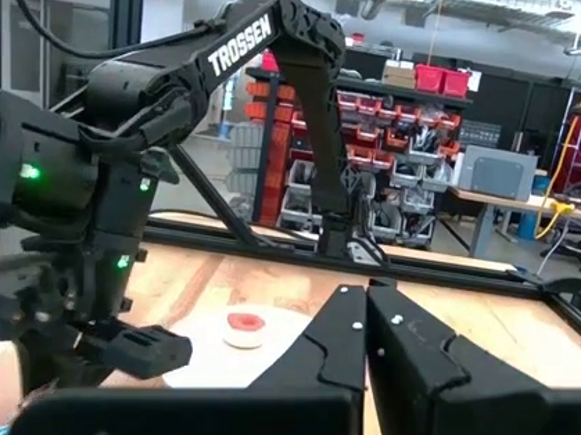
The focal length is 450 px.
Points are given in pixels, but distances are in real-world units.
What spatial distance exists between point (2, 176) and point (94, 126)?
0.249 feet

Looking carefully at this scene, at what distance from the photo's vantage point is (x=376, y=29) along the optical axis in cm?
450.7

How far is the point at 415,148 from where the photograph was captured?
7.015 feet

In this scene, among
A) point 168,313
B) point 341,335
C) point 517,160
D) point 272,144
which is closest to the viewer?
point 341,335

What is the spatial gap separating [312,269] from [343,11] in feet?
14.573

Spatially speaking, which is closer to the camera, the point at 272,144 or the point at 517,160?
the point at 517,160

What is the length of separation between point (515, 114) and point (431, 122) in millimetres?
1941

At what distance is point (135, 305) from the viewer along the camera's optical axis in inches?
20.97

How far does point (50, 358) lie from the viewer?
11.42 inches

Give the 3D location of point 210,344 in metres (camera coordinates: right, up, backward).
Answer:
(-0.077, -0.123, -0.437)

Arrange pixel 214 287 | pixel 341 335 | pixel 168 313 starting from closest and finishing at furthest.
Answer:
pixel 341 335, pixel 168 313, pixel 214 287

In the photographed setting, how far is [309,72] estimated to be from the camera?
1.783 feet

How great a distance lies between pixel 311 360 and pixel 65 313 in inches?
10.45

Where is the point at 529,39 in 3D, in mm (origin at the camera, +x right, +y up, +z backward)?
(2391, 1787, -4290)

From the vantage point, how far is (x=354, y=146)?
2.175 m

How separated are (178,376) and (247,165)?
91.30 inches

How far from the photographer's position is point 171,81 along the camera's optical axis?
31.5cm

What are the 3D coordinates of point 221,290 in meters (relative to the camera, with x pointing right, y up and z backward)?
(-0.091, -0.097, -0.603)

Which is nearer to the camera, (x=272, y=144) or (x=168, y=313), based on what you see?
(x=168, y=313)

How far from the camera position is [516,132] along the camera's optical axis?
359.5 cm

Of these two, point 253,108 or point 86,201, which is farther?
point 253,108

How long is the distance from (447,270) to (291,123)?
167.4 cm

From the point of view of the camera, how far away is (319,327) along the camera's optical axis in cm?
7.5
